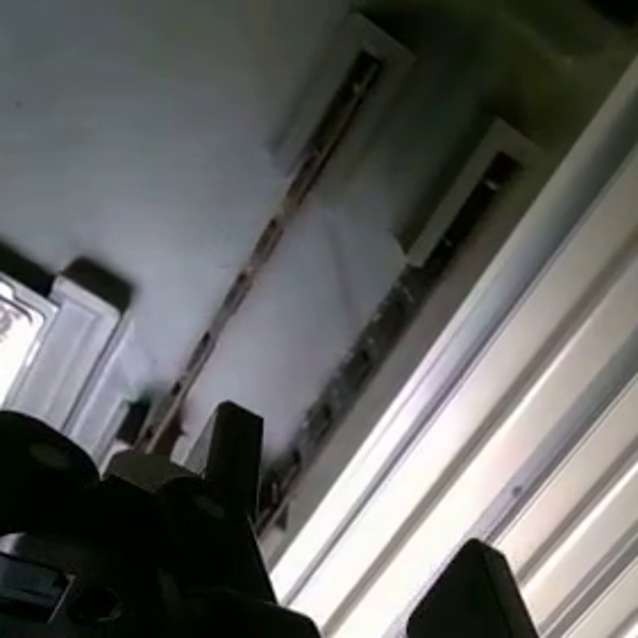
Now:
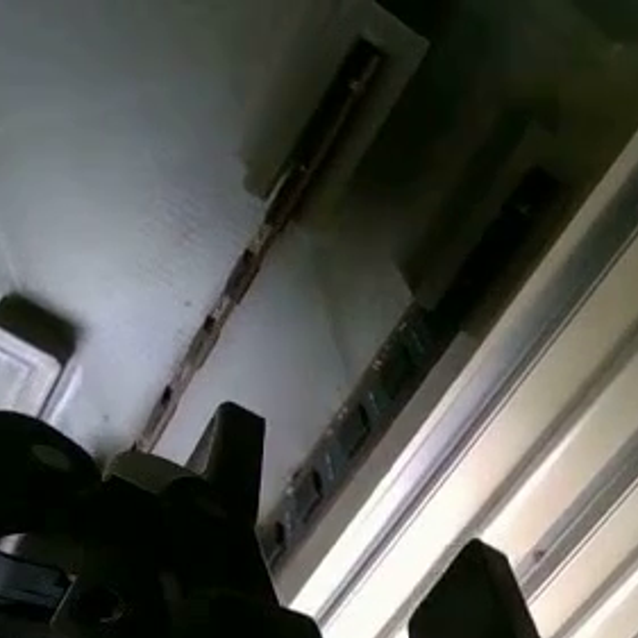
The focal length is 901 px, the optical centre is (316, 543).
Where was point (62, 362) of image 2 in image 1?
[120, 312]
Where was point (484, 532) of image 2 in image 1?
[471, 465]
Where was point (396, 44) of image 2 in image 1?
[389, 55]
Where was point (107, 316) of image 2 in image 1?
[156, 277]
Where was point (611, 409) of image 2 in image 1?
[579, 353]
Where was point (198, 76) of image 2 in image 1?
[235, 81]
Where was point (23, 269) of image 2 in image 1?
[90, 238]
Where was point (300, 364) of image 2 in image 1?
[314, 317]
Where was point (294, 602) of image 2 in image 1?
[307, 526]
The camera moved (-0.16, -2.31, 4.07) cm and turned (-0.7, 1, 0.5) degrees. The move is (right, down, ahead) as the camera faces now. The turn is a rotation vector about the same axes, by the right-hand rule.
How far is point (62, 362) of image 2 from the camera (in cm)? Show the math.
In image 1: (120, 312)
Lens distortion: small
Without the rotation = (120, 312) rotated by (0.7, -1, -0.5) degrees = (101, 301)
Shift in y = 301 - 362 = -61 px
Pixels from centre = 301 - 543 = -242 px
Depth = (focal length * move down - pixels from centre * move ahead) / shift = (901 * (-2.31) - (-242) * 4.07) / (-61) = (-2081.31 - (-984.94)) / (-61) = -1096.37 / (-61) = 18.0 cm
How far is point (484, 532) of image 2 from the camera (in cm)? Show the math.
In image 1: (471, 465)
Lens distortion: small
Without the rotation = (471, 465) rotated by (0.7, -1, -0.5) degrees = (454, 453)
Shift in y = 453 - 532 = -79 px
Pixels from centre = 453 - 543 = -90 px
Depth = (focal length * move down - pixels from centre * move ahead) / shift = (901 * (-2.31) - (-90) * 4.07) / (-79) = (-2081.31 - (-366.3)) / (-79) = -1715.01 / (-79) = 21.7 cm
